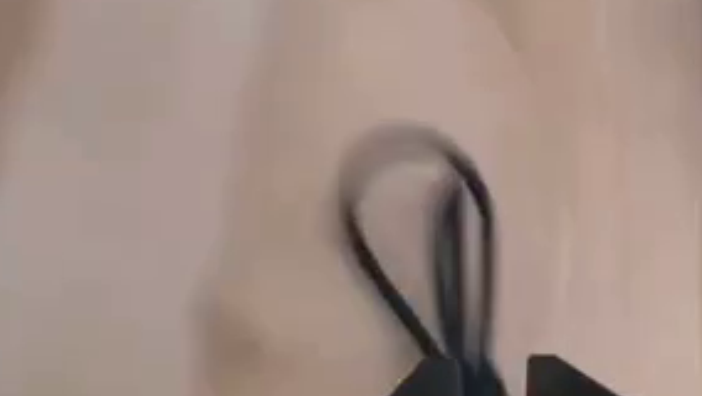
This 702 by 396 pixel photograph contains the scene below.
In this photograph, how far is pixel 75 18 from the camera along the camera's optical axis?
186mm

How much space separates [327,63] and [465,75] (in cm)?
4.1

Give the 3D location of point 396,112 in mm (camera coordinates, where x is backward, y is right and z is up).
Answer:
(-212, 12, 22)

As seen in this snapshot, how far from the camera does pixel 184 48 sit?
195 mm

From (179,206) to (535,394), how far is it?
0.355 ft

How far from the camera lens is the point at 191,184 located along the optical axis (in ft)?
0.605

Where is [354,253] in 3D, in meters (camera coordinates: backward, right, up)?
(-0.195, 0.001, -0.014)

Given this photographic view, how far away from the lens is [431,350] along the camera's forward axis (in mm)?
191

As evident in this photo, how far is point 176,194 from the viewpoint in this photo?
0.183 metres

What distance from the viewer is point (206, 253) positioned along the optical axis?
0.181m

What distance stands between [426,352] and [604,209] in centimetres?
7.6

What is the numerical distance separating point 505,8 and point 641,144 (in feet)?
0.195

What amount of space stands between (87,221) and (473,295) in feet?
0.307

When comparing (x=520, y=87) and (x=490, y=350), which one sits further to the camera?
(x=520, y=87)

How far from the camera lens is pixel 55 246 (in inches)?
6.68

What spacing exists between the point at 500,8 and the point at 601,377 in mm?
110

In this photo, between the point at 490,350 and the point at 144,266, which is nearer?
the point at 144,266

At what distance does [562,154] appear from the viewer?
22.9 cm

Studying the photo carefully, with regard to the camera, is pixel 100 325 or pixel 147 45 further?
pixel 147 45

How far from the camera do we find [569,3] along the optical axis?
249 mm

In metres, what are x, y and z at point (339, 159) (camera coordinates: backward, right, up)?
(-0.201, -0.002, 0.009)

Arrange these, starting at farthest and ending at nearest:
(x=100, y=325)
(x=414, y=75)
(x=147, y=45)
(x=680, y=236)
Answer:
(x=680, y=236) → (x=414, y=75) → (x=147, y=45) → (x=100, y=325)

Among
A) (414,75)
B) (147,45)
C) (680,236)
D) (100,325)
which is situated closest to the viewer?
(100,325)
